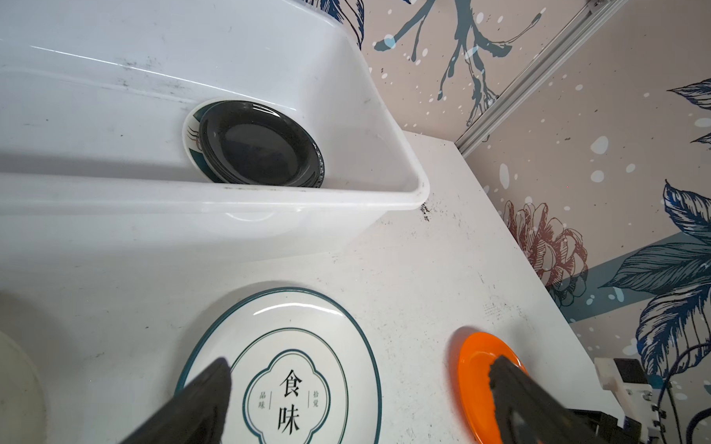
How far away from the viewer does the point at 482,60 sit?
0.583 m

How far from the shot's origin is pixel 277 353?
0.841 feet

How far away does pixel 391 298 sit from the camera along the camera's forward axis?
1.192 ft

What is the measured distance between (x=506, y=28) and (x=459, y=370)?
2.001 feet

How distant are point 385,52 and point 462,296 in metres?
0.433

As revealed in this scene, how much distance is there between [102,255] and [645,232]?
2.623ft

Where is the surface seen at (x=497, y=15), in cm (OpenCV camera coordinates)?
(27.5, -37.5, 50.3)

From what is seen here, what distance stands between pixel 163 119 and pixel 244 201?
0.259 m

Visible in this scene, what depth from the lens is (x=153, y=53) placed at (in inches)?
12.98

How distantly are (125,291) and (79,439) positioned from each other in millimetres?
94

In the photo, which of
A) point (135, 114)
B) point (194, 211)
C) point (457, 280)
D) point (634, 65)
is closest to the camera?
point (194, 211)

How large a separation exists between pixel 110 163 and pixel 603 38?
0.868 metres

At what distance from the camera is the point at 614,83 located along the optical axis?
0.529 metres

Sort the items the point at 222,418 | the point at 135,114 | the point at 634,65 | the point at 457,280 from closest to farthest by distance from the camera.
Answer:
the point at 222,418 < the point at 135,114 < the point at 457,280 < the point at 634,65

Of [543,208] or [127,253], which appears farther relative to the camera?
[543,208]

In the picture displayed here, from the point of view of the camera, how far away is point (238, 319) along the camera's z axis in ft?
0.809

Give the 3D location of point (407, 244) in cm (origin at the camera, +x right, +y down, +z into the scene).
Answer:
(8.6, 3.4, 43.9)

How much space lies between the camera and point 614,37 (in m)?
0.527

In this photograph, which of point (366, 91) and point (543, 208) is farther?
point (543, 208)

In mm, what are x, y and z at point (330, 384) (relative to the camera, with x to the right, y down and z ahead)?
(-24, 151, 267)

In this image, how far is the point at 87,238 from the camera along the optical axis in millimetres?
158

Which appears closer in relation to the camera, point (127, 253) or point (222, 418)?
point (222, 418)

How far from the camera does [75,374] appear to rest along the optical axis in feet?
0.623
